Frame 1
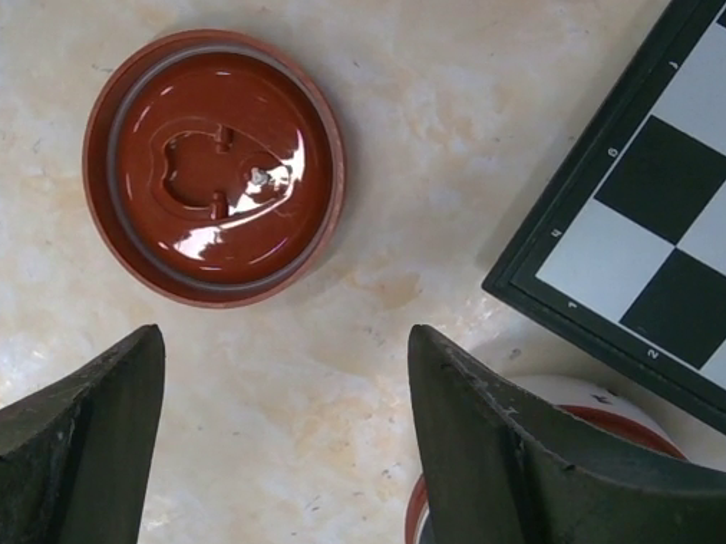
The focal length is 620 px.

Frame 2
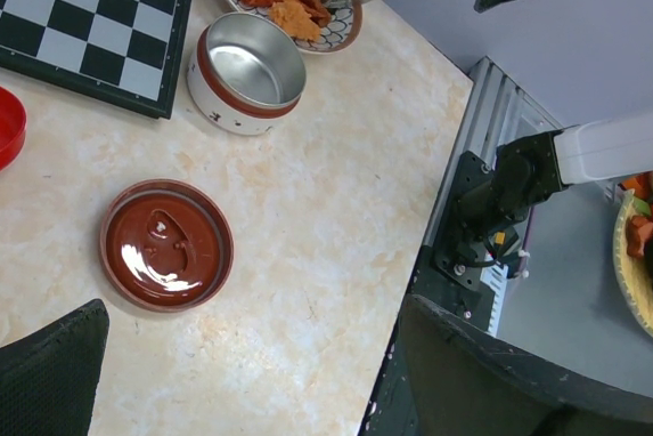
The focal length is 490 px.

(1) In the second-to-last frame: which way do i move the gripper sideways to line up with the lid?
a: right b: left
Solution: b: left
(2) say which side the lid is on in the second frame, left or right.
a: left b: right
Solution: a: left
